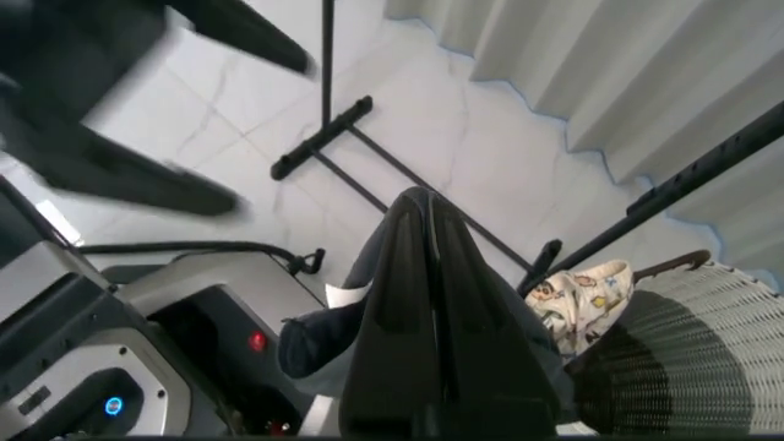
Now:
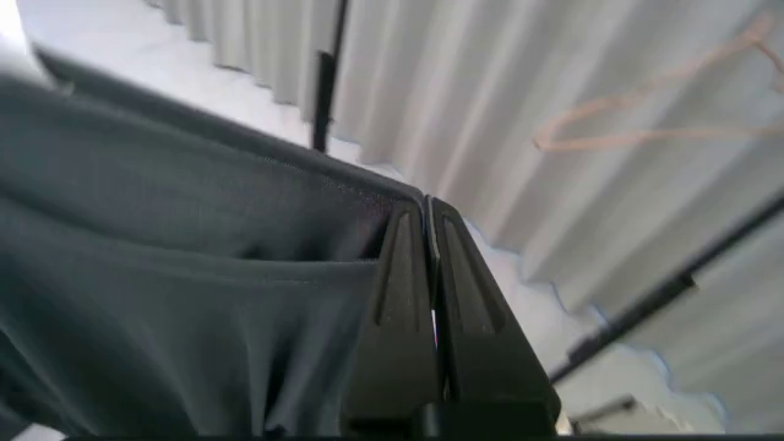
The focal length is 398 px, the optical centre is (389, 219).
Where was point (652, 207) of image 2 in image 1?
[748, 44]
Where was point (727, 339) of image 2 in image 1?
out of view
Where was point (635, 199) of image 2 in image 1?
[726, 35]
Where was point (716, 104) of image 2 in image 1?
out of view
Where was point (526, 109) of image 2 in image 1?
out of view
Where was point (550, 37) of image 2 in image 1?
out of view
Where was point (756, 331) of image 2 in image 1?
out of view
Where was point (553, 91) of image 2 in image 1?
out of view
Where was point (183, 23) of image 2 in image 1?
out of view
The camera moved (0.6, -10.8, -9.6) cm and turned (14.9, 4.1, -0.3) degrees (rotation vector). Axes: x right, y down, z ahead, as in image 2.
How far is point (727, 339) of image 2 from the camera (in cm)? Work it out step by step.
Match in image 1: out of view, so can't triangulate
Depth by eye ≈ 115.0 cm
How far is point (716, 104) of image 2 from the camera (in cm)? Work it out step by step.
Match in image 1: out of view, so can't triangulate
Depth by eye ≈ 92.0 cm
